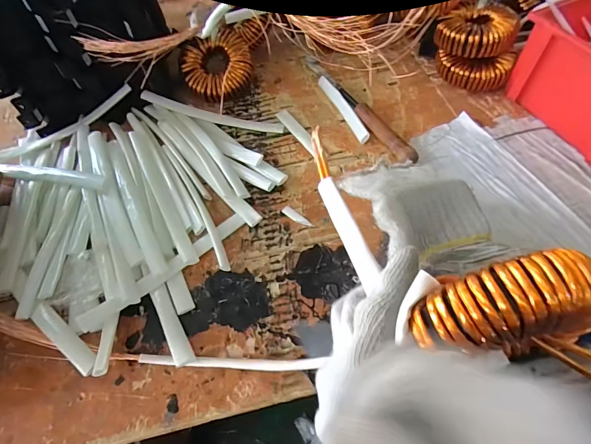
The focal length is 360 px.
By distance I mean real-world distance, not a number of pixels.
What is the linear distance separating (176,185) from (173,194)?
0.015 meters

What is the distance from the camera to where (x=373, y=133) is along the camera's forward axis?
0.502m

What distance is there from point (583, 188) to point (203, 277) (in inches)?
18.74

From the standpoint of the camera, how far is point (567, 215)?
0.428m

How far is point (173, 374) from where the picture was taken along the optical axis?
36.1cm

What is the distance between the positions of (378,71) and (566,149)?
0.291m

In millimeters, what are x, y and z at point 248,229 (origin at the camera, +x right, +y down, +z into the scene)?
(-57, 9, 441)

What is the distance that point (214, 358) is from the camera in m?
0.362

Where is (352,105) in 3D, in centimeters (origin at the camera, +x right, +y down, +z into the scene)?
(8.3, -16.9, 52.4)

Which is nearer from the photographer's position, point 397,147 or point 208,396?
point 208,396

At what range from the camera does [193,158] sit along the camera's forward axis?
49.2 centimetres

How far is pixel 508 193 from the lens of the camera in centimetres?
44.8

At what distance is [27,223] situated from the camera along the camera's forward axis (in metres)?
0.442

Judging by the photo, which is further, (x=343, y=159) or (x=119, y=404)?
(x=343, y=159)

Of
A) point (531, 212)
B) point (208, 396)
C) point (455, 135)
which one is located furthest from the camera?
point (455, 135)

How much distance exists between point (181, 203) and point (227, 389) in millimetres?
223

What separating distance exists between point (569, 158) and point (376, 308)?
1.376 ft

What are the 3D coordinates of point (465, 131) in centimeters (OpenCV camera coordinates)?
(23.8, -12.7, 50.7)

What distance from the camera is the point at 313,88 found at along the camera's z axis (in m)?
0.583

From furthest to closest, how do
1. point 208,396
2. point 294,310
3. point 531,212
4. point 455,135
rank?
point 455,135
point 531,212
point 294,310
point 208,396

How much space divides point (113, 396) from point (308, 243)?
253 millimetres

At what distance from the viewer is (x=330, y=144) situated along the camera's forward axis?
50.9 cm
